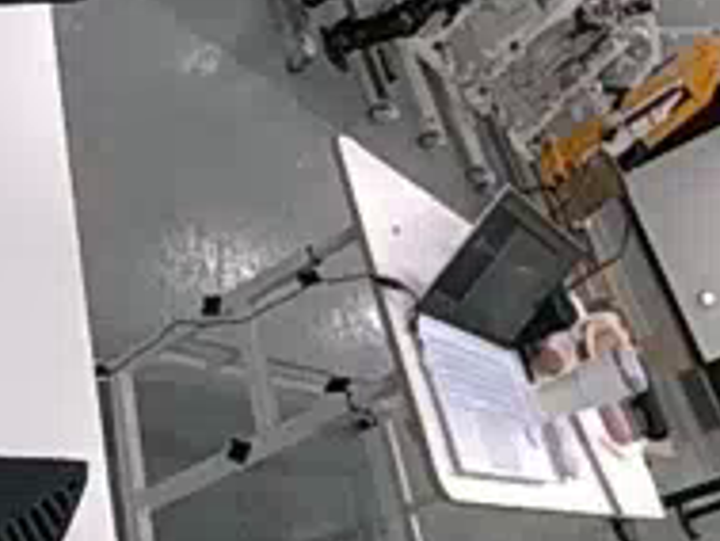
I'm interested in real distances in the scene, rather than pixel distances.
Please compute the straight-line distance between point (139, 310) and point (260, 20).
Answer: 1.7 m
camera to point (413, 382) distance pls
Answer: 1.1 m
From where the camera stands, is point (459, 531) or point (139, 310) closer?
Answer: point (139, 310)
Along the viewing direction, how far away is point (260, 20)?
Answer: 3.2 m
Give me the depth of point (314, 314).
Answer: 2.6 m
